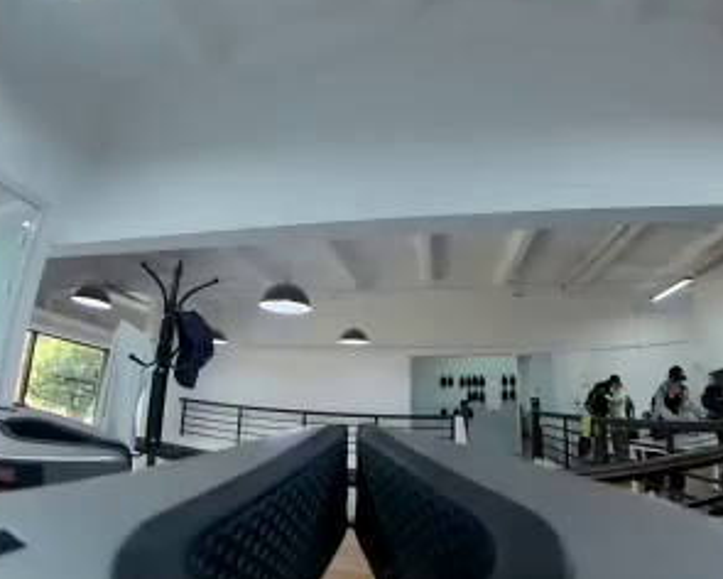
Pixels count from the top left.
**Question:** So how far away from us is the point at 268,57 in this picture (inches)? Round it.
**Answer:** About 89 in from the camera.

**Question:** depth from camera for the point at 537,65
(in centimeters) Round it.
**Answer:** Close to 180 cm.

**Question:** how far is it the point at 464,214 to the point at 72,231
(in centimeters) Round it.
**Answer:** 259 cm or so.

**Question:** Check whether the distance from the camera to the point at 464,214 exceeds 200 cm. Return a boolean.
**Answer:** false

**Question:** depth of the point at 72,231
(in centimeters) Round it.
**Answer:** Estimated at 221 cm.

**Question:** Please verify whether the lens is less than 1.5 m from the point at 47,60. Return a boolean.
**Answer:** false

